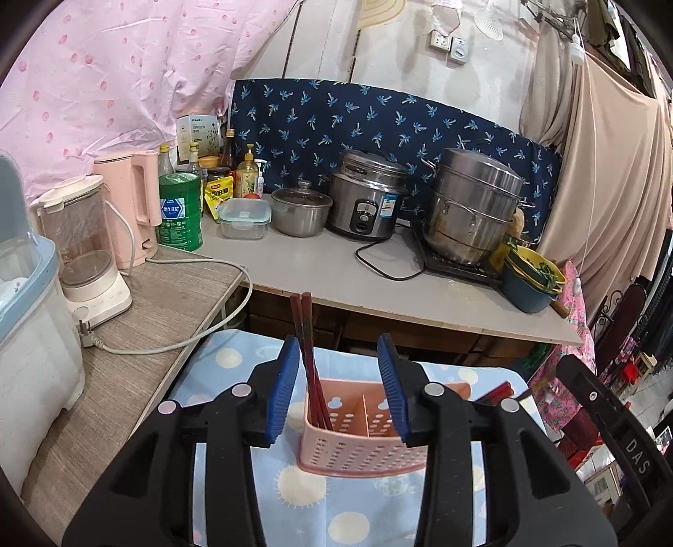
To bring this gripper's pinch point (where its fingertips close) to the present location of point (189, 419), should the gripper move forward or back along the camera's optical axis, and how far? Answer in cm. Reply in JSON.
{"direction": "back", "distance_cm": 6.6}

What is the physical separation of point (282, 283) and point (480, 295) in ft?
1.837

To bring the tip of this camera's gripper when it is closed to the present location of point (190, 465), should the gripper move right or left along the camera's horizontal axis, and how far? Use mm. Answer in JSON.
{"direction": "left", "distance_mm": 46}

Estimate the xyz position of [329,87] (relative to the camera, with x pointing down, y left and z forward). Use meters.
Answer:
(-0.698, 0.031, 0.795)

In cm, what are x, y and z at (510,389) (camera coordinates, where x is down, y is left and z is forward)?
(10.0, -14.8, 17.0)

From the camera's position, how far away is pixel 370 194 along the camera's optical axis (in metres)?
0.726

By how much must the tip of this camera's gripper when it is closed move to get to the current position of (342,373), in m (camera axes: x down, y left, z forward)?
(0.138, -0.008, 0.292)

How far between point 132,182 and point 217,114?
701mm

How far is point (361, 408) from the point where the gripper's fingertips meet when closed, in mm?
173

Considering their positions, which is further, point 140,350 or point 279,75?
point 279,75

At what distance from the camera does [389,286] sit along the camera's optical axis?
0.626 m

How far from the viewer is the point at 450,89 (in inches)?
32.39

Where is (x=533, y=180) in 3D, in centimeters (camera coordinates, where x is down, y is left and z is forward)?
(-38.6, -82.0, 80.4)

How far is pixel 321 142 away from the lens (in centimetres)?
92.8

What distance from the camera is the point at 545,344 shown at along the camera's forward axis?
707 mm

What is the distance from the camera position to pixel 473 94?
0.813 meters

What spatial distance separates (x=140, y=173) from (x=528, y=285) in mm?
990

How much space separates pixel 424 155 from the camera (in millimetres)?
892

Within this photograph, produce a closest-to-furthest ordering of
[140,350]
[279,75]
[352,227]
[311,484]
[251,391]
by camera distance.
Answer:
1. [251,391]
2. [311,484]
3. [140,350]
4. [352,227]
5. [279,75]

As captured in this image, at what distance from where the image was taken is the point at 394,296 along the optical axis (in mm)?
594

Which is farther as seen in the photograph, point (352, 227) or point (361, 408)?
point (352, 227)

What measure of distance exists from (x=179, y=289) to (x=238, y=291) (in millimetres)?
141

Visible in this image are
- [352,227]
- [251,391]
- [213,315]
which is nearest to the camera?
[251,391]

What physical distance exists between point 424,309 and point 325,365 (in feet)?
0.900

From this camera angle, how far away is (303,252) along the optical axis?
2.261 feet

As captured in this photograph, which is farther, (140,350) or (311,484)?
(140,350)

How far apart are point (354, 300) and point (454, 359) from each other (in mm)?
521
